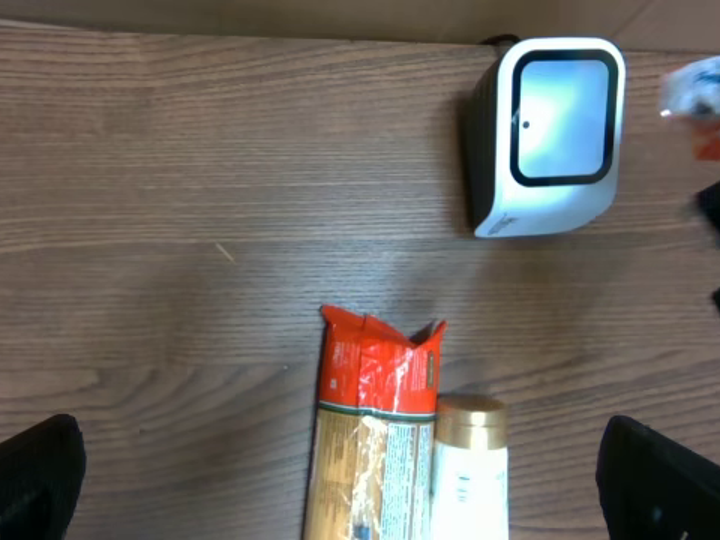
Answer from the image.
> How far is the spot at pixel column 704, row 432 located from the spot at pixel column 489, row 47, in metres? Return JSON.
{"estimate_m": 0.356}
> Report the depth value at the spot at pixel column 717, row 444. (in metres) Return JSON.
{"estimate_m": 0.398}
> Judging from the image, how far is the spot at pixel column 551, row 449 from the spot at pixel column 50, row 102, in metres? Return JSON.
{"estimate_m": 0.458}
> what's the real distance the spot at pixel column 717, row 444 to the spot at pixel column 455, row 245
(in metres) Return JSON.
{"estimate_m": 0.263}
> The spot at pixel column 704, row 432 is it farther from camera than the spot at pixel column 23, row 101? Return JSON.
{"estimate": true}
